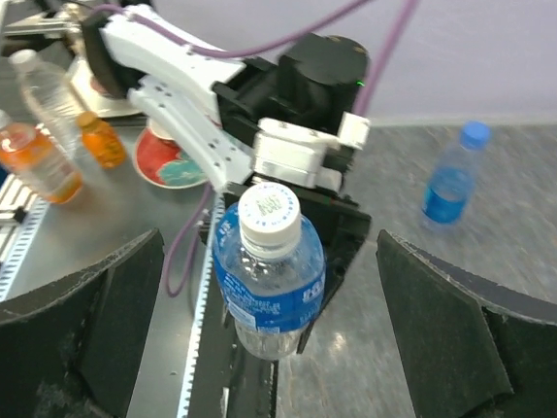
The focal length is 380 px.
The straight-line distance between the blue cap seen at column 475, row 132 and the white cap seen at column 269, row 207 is 392mm.
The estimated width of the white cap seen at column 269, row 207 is 28mm.
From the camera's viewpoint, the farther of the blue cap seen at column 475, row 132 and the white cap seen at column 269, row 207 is the blue cap.
